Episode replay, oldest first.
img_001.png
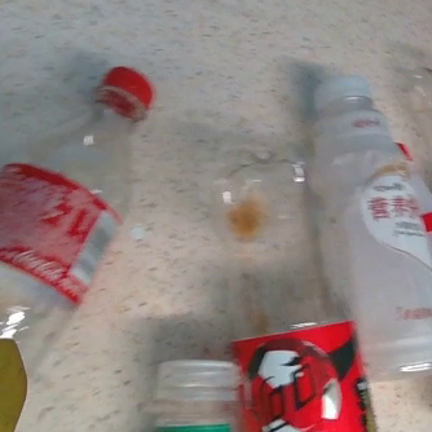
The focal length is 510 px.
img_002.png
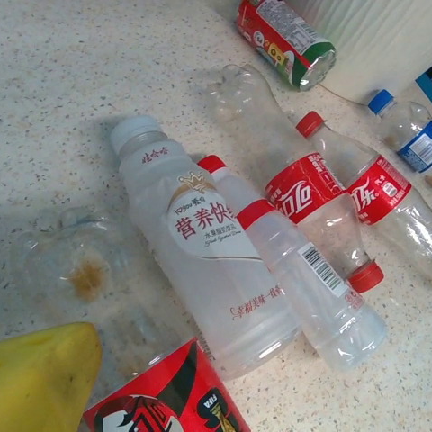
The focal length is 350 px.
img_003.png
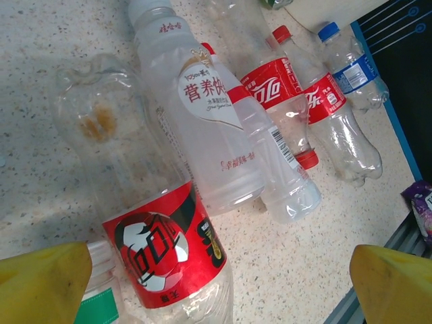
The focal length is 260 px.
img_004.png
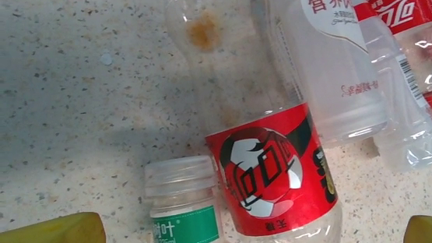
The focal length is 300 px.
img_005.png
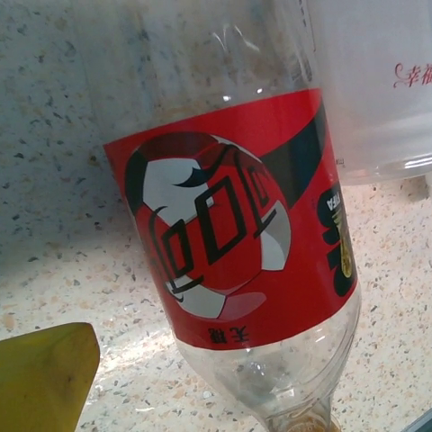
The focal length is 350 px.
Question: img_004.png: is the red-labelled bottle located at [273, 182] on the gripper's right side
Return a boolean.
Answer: True

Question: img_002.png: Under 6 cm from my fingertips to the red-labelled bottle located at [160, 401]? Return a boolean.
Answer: False

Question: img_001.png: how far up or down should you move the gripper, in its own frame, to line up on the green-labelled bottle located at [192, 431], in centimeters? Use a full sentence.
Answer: The gripper's vertical error to the green-labelled bottle located at [192, 431], expressed in its own frame, is 13.2 cm down.

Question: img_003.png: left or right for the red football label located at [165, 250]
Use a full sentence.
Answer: Measured against the claw, the red football label located at [165, 250] lies left.

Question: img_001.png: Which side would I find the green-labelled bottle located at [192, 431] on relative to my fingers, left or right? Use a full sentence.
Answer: Aligning the TCP with the green-labelled bottle located at [192, 431] requires a shift to the left.

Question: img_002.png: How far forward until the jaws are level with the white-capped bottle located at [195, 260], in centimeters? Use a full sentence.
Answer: The approach depth from the fingertips to the white-capped bottle located at [195, 260] is about 11.8 cm.

